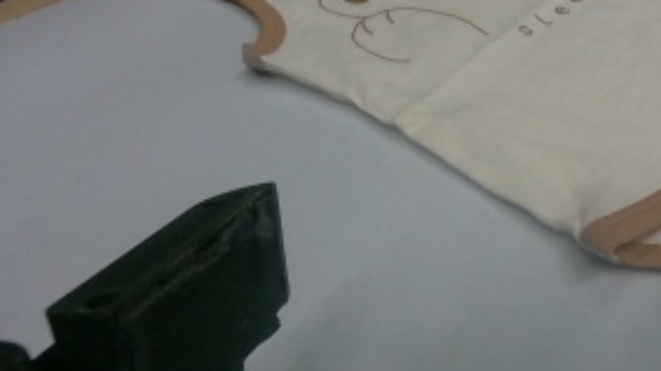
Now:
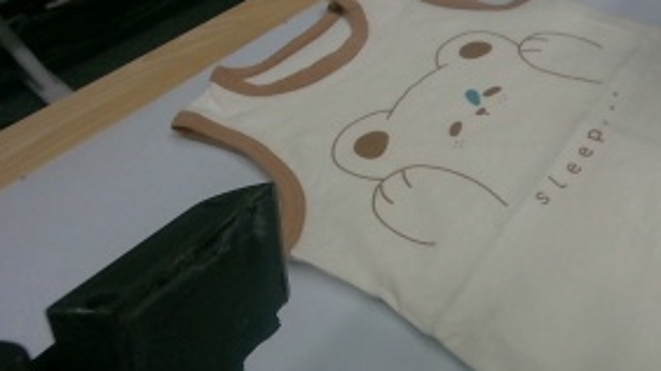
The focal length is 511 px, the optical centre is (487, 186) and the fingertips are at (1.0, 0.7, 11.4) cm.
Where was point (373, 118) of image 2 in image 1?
out of view
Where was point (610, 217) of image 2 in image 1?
[594, 44]
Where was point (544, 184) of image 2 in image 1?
[529, 20]
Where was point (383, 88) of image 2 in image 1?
out of view
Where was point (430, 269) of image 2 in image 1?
[400, 78]
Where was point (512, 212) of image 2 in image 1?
[492, 39]
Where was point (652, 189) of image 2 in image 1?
[642, 25]
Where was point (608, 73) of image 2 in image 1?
out of view
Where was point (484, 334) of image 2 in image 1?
[446, 123]
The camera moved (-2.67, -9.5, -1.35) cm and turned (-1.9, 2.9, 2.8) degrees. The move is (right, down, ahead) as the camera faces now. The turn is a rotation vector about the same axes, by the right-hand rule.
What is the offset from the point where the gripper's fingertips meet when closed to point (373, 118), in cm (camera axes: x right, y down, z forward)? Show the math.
Match in image 1: out of view, so can't triangulate
Depth by eye ≈ 32.0 cm
Right of the camera = (x − centre x) × depth / focal length = (373 − 487) × 32.0 / 511 = -7.1 cm
Down from the camera = (y − centre y) × depth / focal length = (118 − 186) × 32.0 / 511 = -4.3 cm
From the fingertips = (right, down, depth) − fingertips = (-7.1, -4.3, 32.0) − (1.0, 0.7, 11.4) = (-8.1, -5.0, 20.6) cm
Between the fingers? no
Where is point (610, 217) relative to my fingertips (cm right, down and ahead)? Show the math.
Match in image 1: (594, 44)
Lens distortion: small
Without the rotation = (594, 44) rotated by (1.9, -2.9, -2.8) degrees = (561, 22)
Disparity in y = 22 − 217 = -195 px
Pixels from centre = 22 − 186 = -164 px
Depth = (focal length × move down − pixels from centre × move ahead) / disparity = (511 × (-9.5) − (-164) × (-1.35)) / (-195) = (-4854.5 − 221.4) / (-195) = -5075.9 / (-195) = 26.0 cm
Right of the camera = (x − centre x) × depth / focal length = (610 − 487) × 26.0 / 511 = 6.3 cm
Down from the camera = (y − centre y) × depth / focal length = (217 − 186) × 26.0 / 511 = 1.6 cm
From the fingertips = (right, down, depth) − fingertips = (6.3, 1.6, 26.0) − (1.0, 0.7, 11.4) = (5.3, 0.9, 14.6) cm
Between the fingers? no
